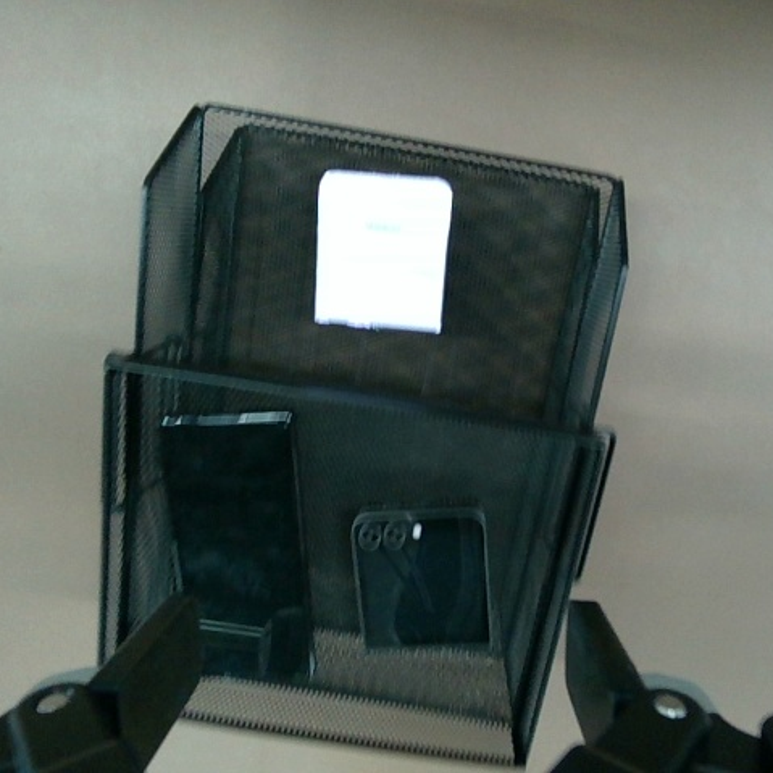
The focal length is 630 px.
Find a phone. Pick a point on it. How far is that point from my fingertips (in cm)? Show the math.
Where the fingertips would meet: at (389, 615), depth ≈ 16.4 cm
Phone: at (229, 465), depth ≈ 36.1 cm
Ahead = object depth − fingertip depth = 36.1 − 16.4 = 19.7 cm
Right of the fingertips ≈ -10.5 cm
Down from the fingertips ≈ -1.5 cm
Distance = √(ahead² + right² + down²) = √(19.7² + (-10.5)² + (-1.5)²) = 22.4 cm
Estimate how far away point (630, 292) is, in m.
0.43
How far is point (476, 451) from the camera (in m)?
0.46
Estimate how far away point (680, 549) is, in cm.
47.8
